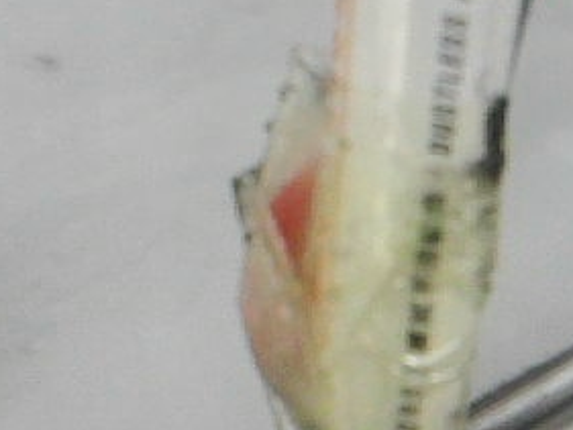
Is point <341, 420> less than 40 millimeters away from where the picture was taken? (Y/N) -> N.
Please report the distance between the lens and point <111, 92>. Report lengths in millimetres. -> 171
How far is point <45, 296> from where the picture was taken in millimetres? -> 181
